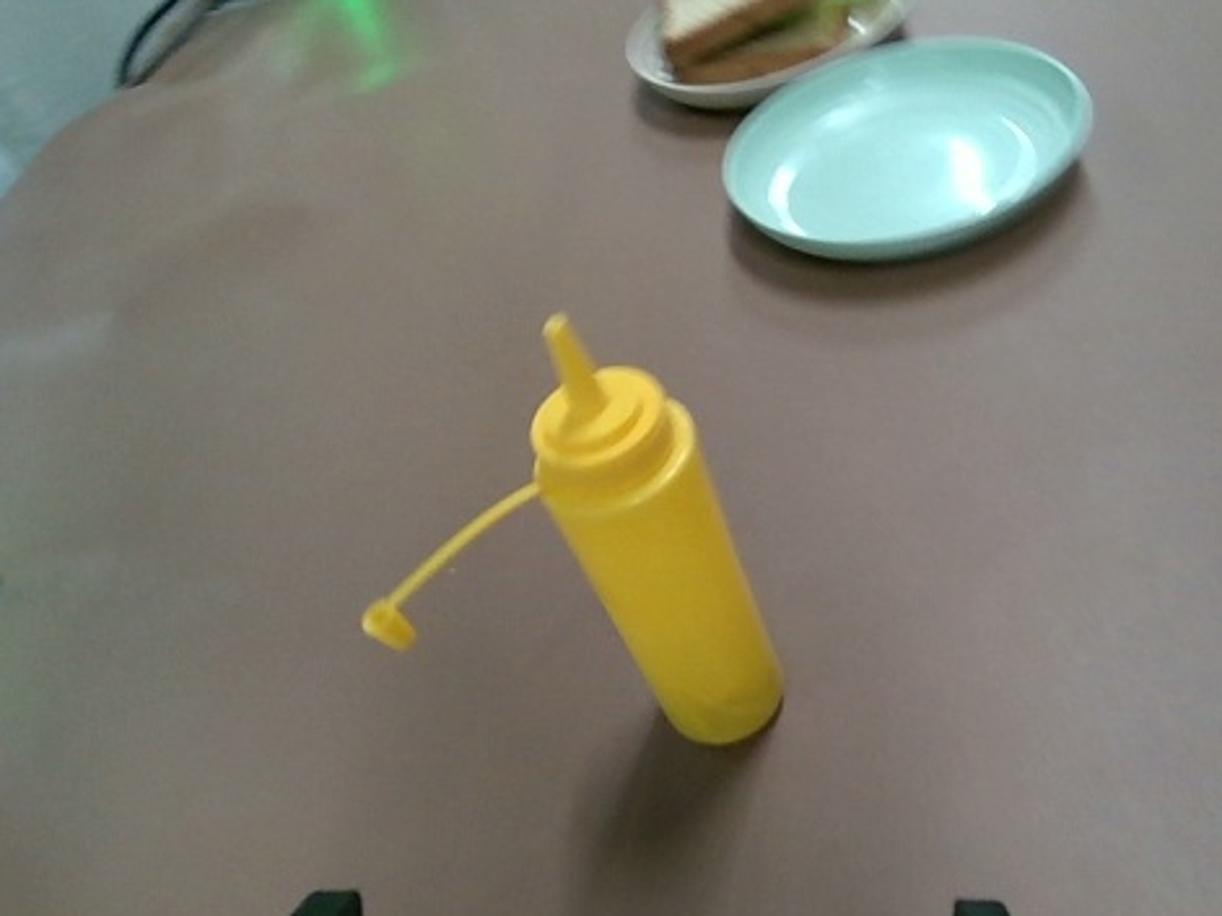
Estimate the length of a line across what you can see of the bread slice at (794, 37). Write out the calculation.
True size ≈ 10.7 cm
Edges: (700, 84), (846, 12)
Size in pixels = √((846 - 700)² + (84 - 12)²) = 163 px
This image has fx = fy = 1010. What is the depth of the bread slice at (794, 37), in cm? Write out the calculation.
Distance from the camera = focal length × true size / size in pixels = 1010 × 10.7 / 163 = 66.3 cm
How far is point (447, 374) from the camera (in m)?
0.56
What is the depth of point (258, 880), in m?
0.39
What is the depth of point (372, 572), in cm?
47.7
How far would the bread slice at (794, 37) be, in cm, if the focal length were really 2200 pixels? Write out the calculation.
Distance from the camera = focal length × true size / size in pixels = 2200 × 10.7 / 163 = 144.4 cm
